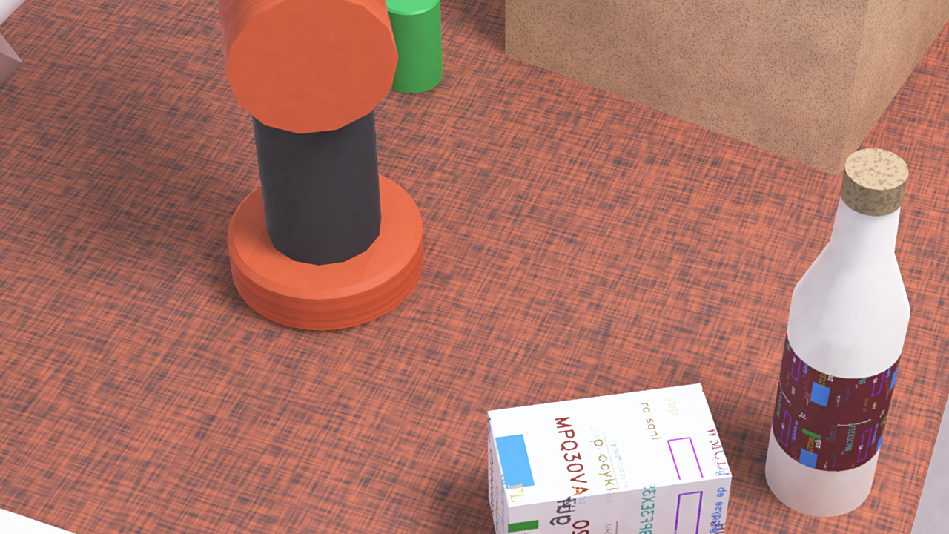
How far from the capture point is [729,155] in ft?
3.986

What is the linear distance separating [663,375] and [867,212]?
247 millimetres

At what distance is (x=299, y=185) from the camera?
1050 millimetres

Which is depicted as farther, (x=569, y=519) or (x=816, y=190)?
(x=816, y=190)

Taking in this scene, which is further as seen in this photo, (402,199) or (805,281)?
(402,199)

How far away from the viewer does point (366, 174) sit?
106.6 cm

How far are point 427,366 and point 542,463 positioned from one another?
0.560 ft

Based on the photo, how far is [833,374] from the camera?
915 mm

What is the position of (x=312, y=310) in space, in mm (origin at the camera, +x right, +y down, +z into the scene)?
(-98, 26, 1085)

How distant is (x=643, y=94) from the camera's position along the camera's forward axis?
124.8cm

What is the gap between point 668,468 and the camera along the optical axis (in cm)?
92.5

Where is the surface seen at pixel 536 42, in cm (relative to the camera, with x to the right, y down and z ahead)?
(4.4, -16.0, 127.3)

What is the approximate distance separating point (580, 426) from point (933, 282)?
30.3 centimetres

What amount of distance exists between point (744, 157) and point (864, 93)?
0.092 m

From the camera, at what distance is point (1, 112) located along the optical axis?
125.8 centimetres

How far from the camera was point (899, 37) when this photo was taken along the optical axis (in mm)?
1205

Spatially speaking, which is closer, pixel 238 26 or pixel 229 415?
pixel 238 26

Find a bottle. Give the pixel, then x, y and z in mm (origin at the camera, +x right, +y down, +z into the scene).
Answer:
(842, 348), at (185, 41, 901)
